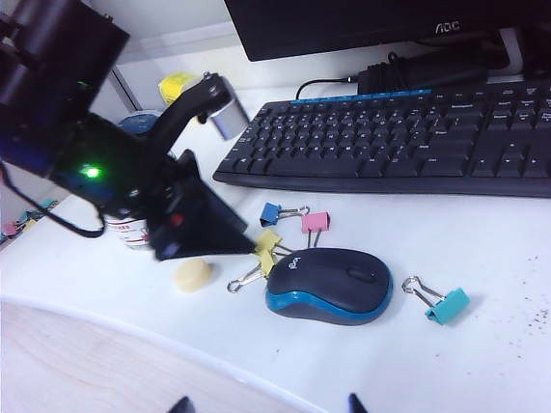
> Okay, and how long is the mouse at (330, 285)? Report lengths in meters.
0.09 meters.
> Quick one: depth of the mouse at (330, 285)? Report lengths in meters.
0.30 meters.
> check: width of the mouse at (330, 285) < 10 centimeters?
Yes.
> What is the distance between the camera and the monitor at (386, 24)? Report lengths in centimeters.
45 centimeters.
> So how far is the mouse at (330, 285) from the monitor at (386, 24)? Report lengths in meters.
0.30 meters.
